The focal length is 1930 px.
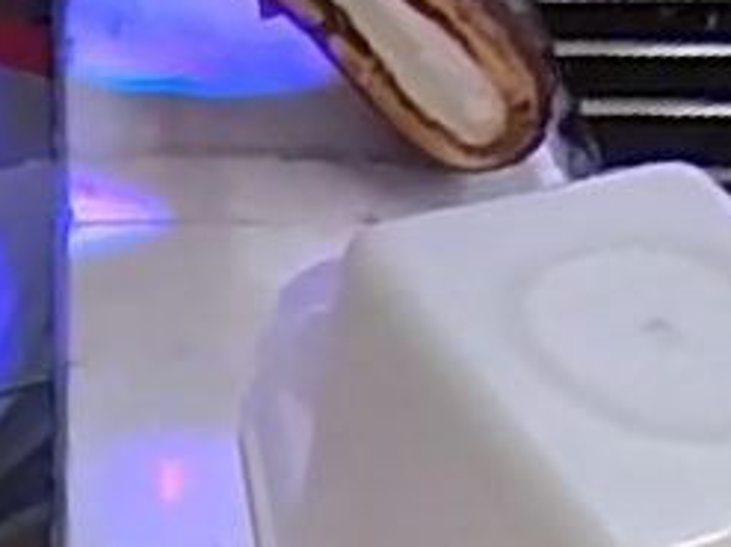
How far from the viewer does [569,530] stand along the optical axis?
49.9 cm

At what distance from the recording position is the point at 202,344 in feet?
2.464

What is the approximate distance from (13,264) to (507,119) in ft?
0.770

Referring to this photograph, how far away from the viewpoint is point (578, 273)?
1.869 ft

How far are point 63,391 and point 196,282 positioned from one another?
7.9 cm

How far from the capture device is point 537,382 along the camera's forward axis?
0.529 metres

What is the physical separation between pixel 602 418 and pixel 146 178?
0.366 meters

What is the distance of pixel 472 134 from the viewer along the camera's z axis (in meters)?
0.828

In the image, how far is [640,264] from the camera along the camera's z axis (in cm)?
57.1

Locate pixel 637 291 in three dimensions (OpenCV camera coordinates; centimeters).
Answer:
(7.8, 0.5, 56.3)

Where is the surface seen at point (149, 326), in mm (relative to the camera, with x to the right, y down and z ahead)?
(-86, 21, 762)

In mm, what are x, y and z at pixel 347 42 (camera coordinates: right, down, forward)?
(-7, -97, 808)

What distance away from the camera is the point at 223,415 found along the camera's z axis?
2.385 ft

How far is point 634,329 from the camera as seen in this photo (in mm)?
550

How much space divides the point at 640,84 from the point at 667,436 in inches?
21.07

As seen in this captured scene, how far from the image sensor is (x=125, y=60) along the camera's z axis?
3.063 feet

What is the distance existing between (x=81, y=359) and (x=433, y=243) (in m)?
0.213

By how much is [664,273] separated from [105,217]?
32.2cm
